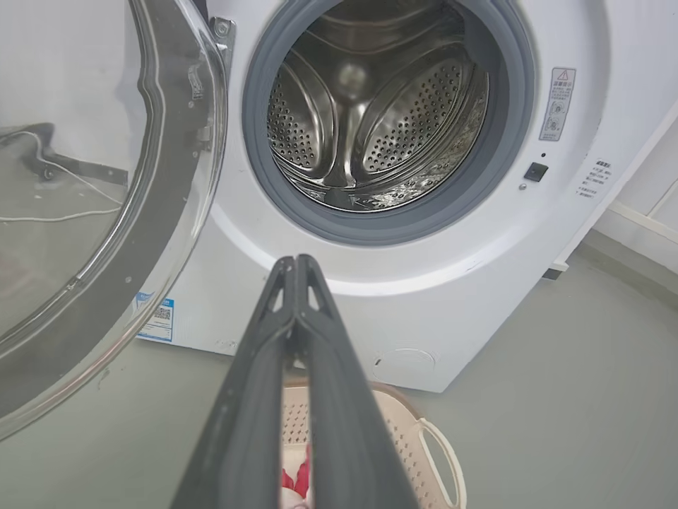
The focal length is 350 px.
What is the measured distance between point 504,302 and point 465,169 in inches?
8.93

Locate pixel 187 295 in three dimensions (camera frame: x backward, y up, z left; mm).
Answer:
(-538, -67, 242)

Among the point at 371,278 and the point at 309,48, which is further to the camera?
the point at 309,48

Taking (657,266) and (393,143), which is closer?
(393,143)

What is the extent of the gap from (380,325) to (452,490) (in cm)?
30.3

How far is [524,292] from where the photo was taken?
0.56 meters

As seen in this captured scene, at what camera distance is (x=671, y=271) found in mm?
1512

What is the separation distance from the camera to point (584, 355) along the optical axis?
1.03 metres

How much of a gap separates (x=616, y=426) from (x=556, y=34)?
2.881 feet

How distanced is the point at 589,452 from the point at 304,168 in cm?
86.6

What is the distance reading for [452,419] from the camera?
0.72 m

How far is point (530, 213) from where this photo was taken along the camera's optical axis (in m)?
0.50

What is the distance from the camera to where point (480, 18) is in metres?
0.36

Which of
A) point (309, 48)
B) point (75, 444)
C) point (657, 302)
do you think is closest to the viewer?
point (75, 444)

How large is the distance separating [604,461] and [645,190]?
1233 mm

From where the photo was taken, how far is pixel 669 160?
140.6 cm

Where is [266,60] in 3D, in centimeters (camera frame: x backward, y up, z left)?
(-37.1, 21.5, 8.0)

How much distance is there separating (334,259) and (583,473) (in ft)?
2.18

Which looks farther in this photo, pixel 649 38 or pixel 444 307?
pixel 444 307

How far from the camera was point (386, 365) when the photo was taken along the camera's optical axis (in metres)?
0.66

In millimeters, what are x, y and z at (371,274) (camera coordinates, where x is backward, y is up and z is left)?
(-549, -31, -48)

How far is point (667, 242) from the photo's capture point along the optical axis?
4.900ft

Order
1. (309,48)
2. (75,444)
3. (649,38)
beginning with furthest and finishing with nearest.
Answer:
1. (309,48)
2. (75,444)
3. (649,38)
